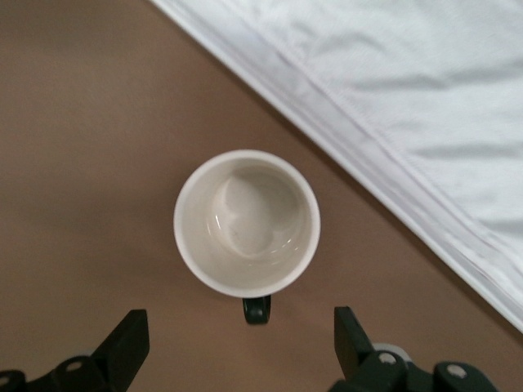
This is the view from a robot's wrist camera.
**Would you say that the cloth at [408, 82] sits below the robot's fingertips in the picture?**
Nope.

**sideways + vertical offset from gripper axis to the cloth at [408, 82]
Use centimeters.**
The in-plane displacement from the gripper axis to the cloth at [408, 82] amounts to 13.7 centimeters to the right and 14.5 centimeters up.

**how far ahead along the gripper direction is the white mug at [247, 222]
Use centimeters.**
11.5 centimeters forward.

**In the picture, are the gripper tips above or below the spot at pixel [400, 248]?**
The gripper tips appear below the spot at pixel [400, 248] in the picture.

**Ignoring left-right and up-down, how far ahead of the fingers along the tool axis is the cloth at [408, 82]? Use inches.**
About 4.9 inches along the axis.

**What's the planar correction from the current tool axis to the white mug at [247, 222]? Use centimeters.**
The gripper should go 0.2 centimeters to the left and 2.5 centimeters up.

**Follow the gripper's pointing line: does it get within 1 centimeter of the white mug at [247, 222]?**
Nope

